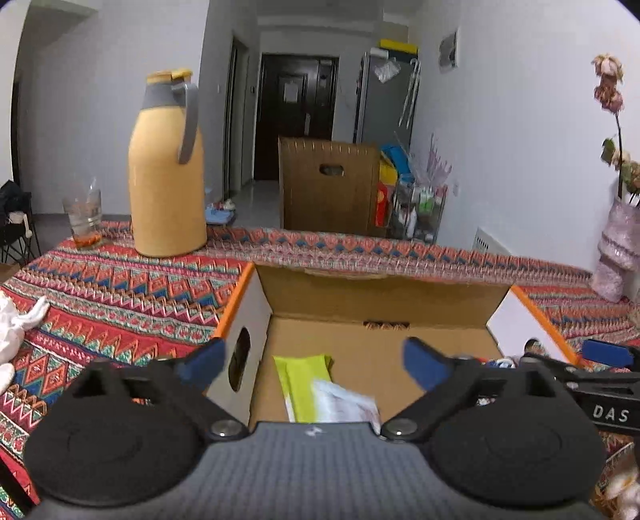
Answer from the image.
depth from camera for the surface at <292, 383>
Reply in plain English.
Roughly 23.2 centimetres from the viewpoint.
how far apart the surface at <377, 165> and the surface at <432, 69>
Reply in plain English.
Looks like 178.8 centimetres.
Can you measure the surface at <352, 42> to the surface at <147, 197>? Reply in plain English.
It's about 463.5 centimetres.
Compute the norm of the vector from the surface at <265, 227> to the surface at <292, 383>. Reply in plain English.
Roughly 264.3 centimetres.
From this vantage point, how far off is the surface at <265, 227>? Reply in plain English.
I'd say 279.1 centimetres.
